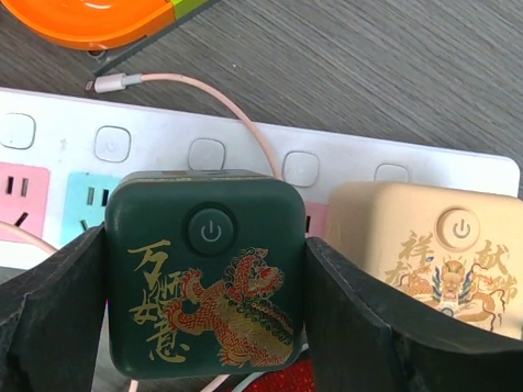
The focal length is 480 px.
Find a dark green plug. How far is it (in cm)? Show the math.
Position in the image: (204, 226)
Edges: (108, 277), (302, 270)
Apparent size = √((302 - 108)² + (277 - 270)²) = 194 px
True size ≈ 5.4 cm
Depth = focal length × true size / apparent size = 480 × 5.4 / 194 = 13.4 cm
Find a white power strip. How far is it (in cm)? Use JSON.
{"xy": [81, 140], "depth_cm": 20.8}
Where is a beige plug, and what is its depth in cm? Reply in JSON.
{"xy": [441, 241], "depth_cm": 15.4}
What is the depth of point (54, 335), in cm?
9.7
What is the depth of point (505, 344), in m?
0.07
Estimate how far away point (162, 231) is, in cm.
12.9
